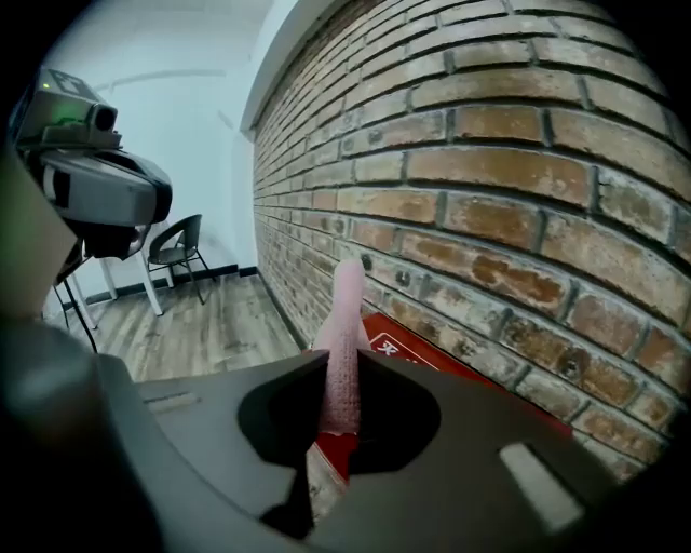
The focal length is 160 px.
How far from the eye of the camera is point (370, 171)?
0.27m

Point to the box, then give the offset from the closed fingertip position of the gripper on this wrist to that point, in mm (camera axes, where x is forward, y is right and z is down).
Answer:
[432, 351], offset (94, 130, 61)

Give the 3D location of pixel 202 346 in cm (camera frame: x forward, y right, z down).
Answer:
(70.9, -82.5, 43.3)

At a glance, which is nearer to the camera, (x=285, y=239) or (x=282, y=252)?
(x=285, y=239)

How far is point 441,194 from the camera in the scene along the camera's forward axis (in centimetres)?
18.7

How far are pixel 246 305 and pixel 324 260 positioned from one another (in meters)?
1.01

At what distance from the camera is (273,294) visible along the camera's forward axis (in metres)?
1.15

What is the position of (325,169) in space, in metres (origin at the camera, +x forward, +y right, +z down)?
(0.378, -0.052, -0.264)

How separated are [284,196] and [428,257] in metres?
0.65

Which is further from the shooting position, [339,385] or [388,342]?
[388,342]

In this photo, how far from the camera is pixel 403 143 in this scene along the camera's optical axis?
20.7 cm

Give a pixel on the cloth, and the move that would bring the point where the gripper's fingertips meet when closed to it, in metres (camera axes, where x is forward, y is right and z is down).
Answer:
(343, 336), offset (-0.011, 0.006, -0.013)

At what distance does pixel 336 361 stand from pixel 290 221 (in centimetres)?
62.6

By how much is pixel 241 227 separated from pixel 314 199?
4.509ft

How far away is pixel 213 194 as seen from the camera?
1200mm

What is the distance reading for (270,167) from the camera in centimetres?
77.7

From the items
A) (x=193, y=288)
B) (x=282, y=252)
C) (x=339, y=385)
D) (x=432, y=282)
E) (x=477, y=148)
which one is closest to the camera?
(x=339, y=385)

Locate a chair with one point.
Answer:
(178, 252)

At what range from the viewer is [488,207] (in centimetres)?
14.5

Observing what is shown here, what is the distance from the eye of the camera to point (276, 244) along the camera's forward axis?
0.85 metres
